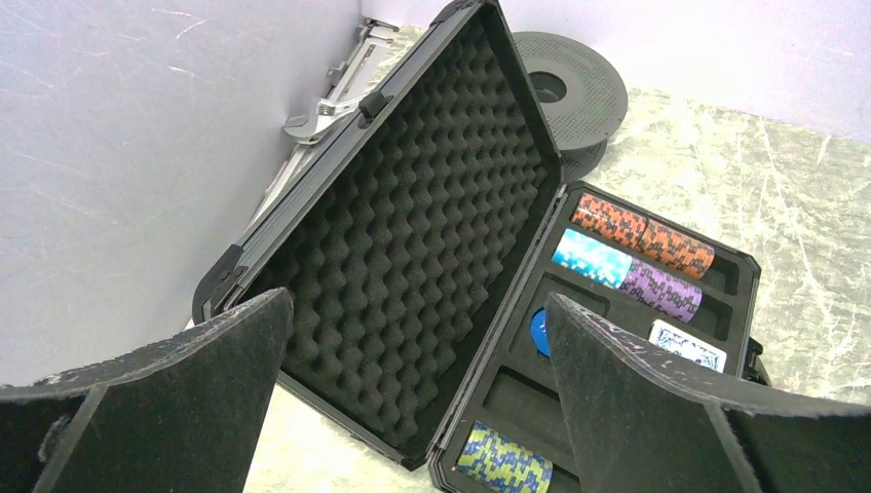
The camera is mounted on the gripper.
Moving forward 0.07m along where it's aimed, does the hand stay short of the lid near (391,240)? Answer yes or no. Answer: Yes.
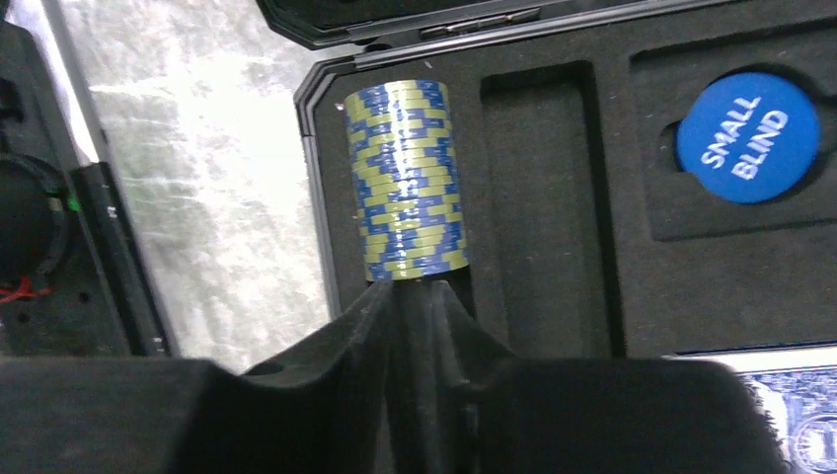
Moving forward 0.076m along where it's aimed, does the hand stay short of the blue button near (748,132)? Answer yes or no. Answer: No.
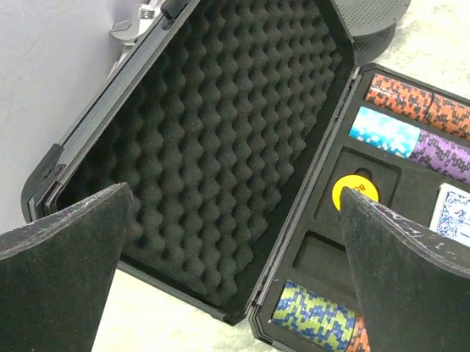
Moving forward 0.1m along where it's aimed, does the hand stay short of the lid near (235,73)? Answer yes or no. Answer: Yes.
